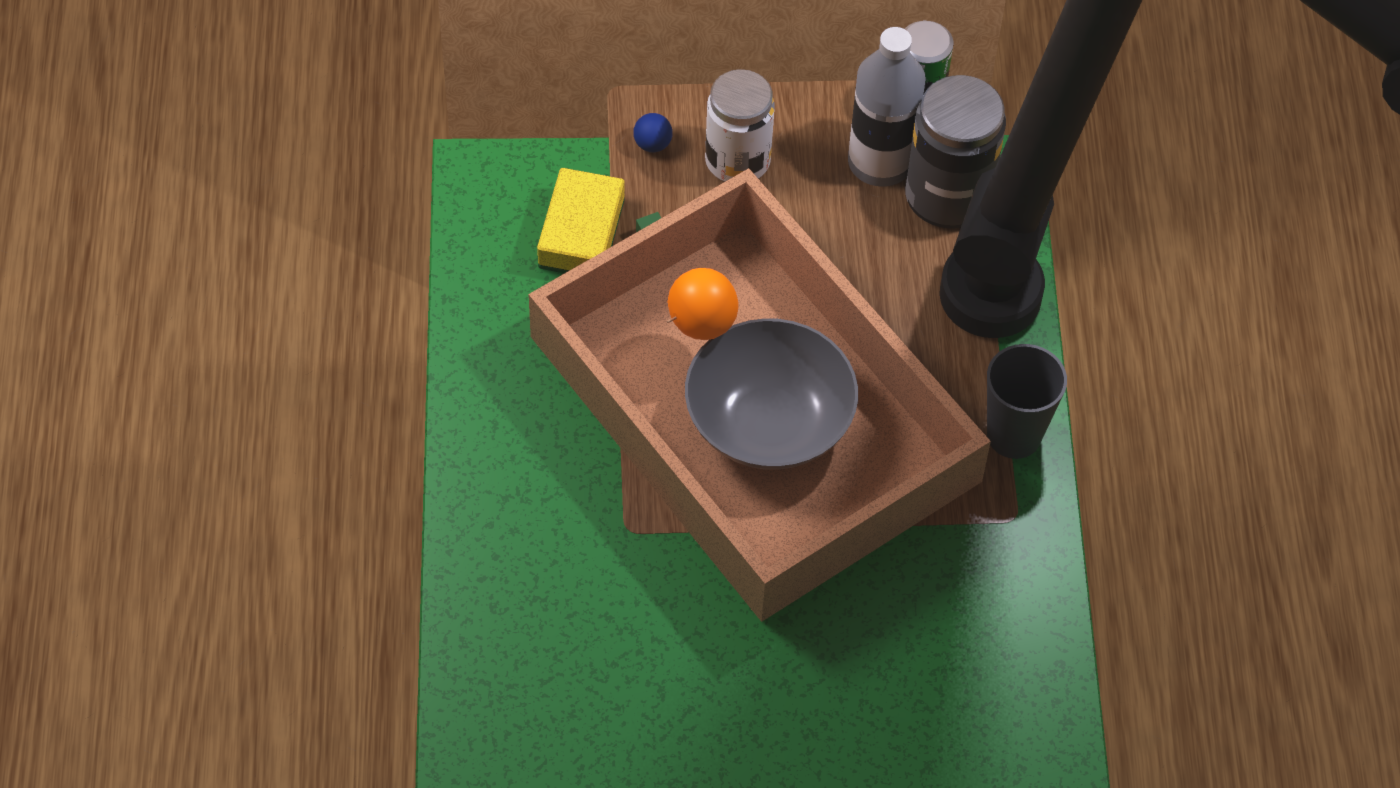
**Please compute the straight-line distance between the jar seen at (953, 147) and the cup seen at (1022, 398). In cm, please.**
25

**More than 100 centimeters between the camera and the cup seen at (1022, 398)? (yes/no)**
yes

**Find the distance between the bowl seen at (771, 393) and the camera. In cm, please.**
281

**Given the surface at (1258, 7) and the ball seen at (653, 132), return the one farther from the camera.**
surface at (1258, 7)

